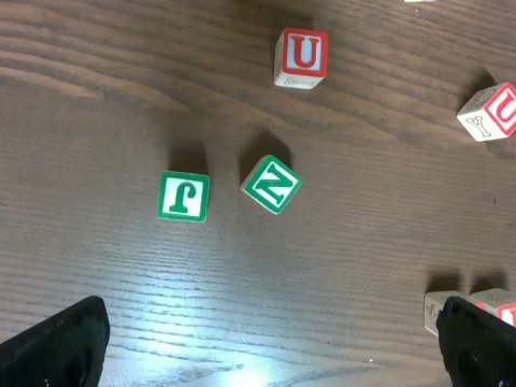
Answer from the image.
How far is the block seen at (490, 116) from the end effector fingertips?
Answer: 0.244 meters
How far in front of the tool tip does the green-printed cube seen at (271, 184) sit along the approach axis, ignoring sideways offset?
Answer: 0.138 meters
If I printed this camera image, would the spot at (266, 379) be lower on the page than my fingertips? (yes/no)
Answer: yes
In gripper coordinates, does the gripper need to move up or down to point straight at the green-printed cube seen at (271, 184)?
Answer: down
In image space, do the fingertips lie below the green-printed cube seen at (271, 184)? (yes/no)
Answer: yes
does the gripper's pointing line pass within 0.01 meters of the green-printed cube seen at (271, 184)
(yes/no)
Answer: no
